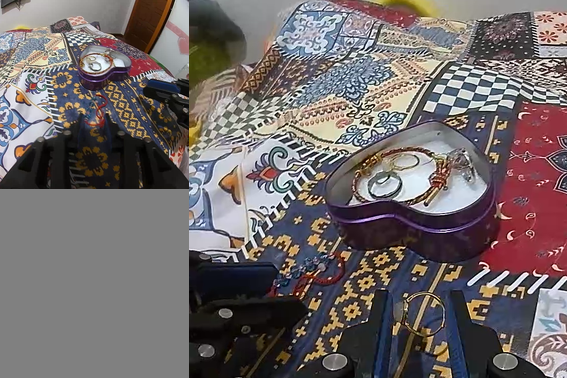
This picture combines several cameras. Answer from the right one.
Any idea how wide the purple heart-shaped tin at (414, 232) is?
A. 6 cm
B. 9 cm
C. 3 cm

B

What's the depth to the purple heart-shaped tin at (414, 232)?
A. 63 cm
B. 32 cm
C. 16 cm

C

